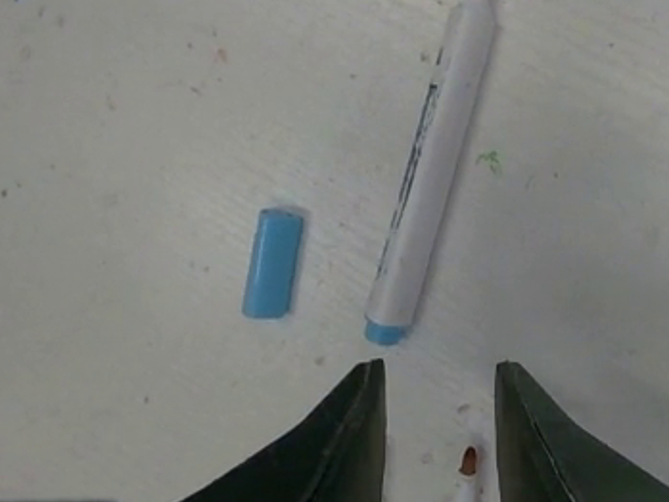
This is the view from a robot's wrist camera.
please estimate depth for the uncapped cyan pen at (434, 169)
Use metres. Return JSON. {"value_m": 0.204}
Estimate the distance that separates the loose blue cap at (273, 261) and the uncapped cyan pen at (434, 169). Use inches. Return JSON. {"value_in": 2.1}
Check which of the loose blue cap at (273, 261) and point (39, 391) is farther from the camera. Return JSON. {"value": "point (39, 391)"}
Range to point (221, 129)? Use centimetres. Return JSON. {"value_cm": 22.7}
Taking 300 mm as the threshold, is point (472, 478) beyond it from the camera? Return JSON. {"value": false}
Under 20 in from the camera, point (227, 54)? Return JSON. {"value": true}
